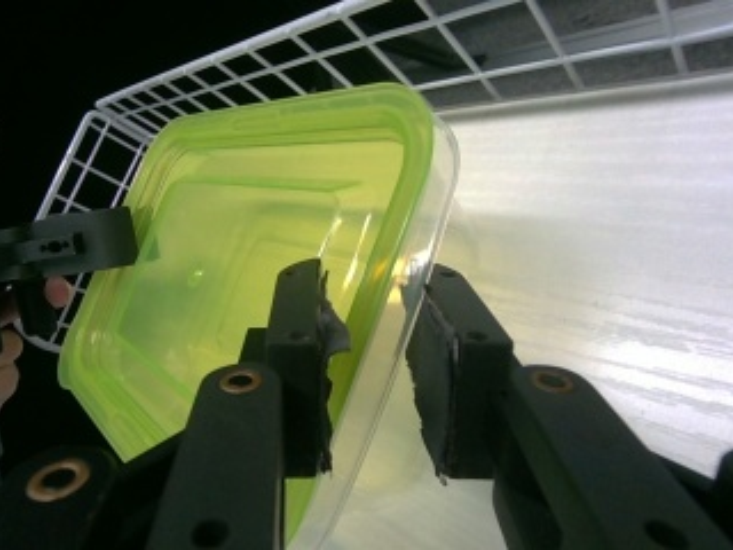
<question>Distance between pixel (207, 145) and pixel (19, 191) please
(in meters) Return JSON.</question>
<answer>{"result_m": 1.051}</answer>
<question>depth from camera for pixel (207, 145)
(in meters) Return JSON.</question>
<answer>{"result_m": 0.181}</answer>
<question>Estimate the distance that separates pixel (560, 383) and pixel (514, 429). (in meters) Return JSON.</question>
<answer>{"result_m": 0.010}</answer>
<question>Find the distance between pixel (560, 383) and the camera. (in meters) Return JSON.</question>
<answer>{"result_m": 0.070}</answer>
